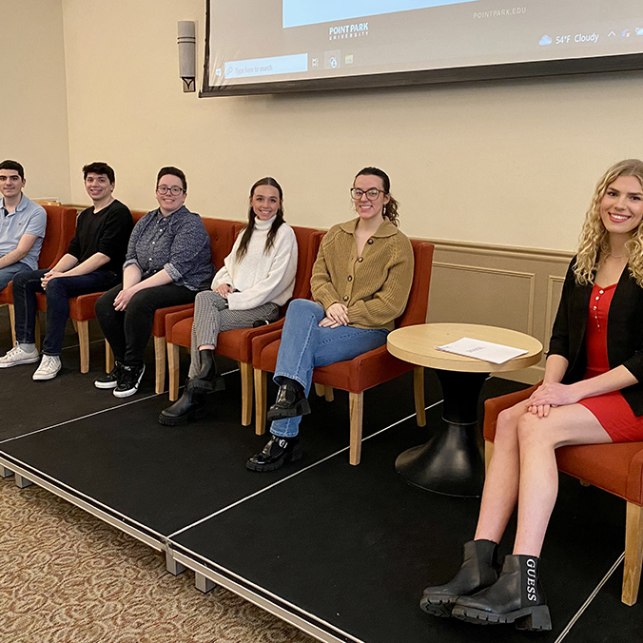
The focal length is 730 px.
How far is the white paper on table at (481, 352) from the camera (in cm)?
260.7
